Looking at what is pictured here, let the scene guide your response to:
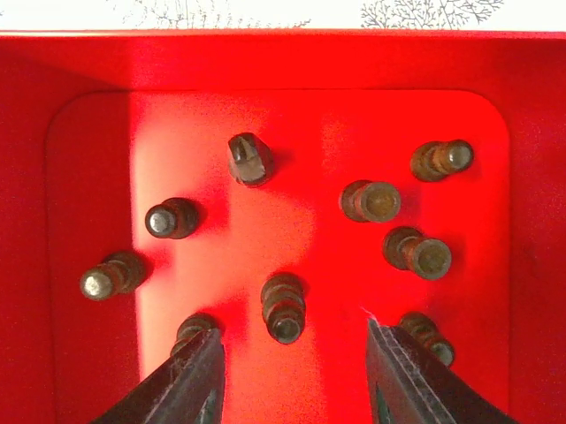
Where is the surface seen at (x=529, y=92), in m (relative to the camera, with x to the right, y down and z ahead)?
(0.085, -0.041, 0.128)

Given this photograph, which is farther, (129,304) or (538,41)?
(129,304)

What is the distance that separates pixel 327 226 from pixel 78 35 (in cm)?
10.2

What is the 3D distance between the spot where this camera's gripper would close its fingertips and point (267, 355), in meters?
0.06

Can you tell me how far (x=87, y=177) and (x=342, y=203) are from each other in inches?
3.93

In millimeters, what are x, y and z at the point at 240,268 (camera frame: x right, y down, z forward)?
(-17, 22, 152)

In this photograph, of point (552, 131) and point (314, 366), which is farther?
point (314, 366)

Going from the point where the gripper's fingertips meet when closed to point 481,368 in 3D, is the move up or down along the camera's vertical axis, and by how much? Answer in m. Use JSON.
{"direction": "down", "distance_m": 0.031}

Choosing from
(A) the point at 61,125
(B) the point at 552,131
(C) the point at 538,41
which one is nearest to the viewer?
(C) the point at 538,41

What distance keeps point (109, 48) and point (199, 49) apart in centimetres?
2.3

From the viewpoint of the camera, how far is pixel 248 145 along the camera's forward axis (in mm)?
115

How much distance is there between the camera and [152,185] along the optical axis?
0.15 m

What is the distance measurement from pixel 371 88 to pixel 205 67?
6.6 cm

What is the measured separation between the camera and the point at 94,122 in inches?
5.85

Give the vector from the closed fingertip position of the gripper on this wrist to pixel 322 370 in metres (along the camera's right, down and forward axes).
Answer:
(0.011, 0.030, 0.059)

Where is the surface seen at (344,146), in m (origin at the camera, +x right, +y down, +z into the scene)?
(0.025, -0.026, 0.151)

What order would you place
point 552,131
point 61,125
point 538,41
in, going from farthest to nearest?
1. point 61,125
2. point 552,131
3. point 538,41

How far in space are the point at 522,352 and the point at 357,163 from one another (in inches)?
3.94

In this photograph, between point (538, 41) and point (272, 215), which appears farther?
point (272, 215)

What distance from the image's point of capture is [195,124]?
0.15 m

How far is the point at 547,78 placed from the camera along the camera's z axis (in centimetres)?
11.4

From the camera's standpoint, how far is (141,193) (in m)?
0.15

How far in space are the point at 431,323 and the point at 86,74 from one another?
0.15 metres

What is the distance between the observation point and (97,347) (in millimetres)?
152

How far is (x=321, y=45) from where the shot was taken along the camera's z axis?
10.1cm

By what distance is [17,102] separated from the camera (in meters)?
0.12

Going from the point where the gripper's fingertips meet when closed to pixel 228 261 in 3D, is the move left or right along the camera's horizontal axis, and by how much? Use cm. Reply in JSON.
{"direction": "left", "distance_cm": 2.7}
